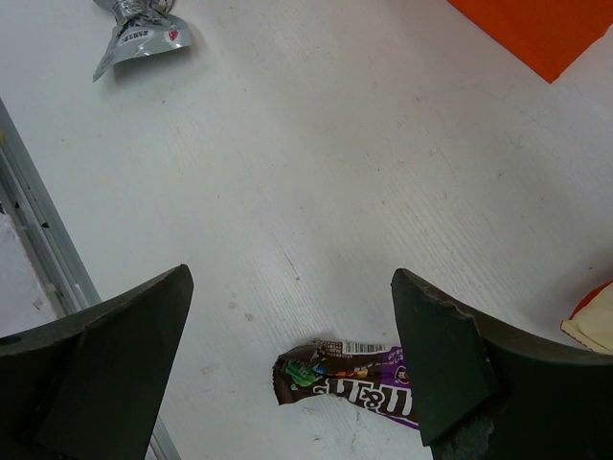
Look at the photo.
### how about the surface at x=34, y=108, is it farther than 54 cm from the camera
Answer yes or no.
no

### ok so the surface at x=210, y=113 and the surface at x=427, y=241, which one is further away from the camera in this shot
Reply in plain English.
Checking the surface at x=210, y=113 against the surface at x=427, y=241, the farther from the camera turns out to be the surface at x=210, y=113.

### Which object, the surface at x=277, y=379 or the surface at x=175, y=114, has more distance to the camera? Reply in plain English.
Seen from the camera, of the surface at x=277, y=379 and the surface at x=175, y=114 the further one is the surface at x=175, y=114.

